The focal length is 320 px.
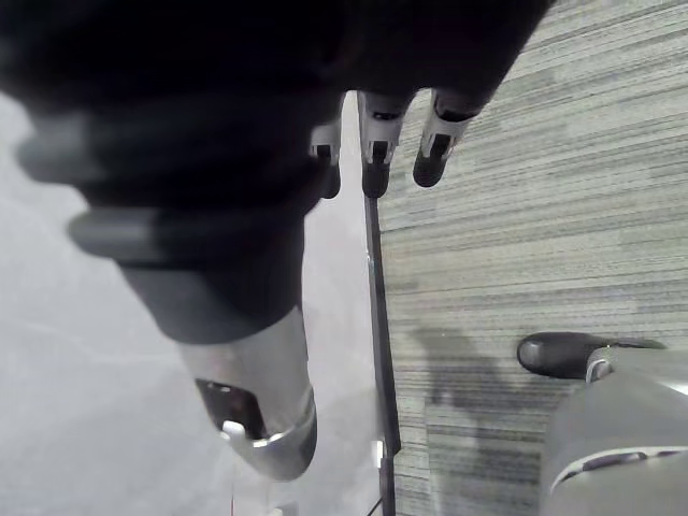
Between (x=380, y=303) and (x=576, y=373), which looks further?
(x=380, y=303)

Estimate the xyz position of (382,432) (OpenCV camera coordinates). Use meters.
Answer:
(0.086, 0.285, 0.579)

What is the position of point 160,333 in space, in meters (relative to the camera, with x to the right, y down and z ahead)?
(-0.123, 0.045, 0.235)

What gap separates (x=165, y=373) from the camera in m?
0.23

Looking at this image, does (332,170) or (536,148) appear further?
(536,148)

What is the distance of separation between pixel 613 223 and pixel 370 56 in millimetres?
610

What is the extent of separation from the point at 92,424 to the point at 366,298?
1.512ft

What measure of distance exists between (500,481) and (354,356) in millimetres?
303

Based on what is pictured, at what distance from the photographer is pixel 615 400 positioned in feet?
0.68

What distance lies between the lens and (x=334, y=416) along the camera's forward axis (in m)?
0.45

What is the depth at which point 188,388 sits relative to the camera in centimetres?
25.1

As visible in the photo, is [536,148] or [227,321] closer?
[227,321]

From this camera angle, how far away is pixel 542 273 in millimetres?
537

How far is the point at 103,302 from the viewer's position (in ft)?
0.67

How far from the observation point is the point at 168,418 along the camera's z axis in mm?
233

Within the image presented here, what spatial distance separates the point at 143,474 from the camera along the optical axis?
213 millimetres

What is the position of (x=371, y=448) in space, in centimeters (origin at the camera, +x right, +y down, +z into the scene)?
(6.3, 29.4, 54.3)

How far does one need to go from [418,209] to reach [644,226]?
0.34 meters

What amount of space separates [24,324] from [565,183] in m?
0.68

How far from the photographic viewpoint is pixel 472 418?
0.55 meters

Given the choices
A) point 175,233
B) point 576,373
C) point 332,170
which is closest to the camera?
point 175,233

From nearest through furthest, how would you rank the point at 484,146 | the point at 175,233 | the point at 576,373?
the point at 175,233 → the point at 576,373 → the point at 484,146

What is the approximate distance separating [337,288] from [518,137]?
1.415 feet
